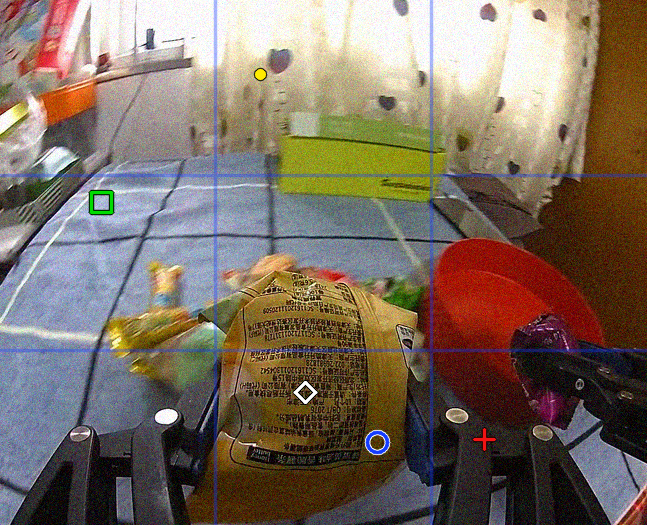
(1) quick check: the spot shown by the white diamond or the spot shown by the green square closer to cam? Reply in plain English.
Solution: The spot shown by the white diamond, by the look of it.
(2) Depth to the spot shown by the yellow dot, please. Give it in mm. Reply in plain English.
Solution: Roughly 595 mm.
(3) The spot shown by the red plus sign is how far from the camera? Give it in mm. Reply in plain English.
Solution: Approximately 64 mm.
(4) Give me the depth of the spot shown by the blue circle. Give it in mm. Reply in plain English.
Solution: Around 82 mm.
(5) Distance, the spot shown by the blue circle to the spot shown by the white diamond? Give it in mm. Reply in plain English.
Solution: They're about 28 mm apart.
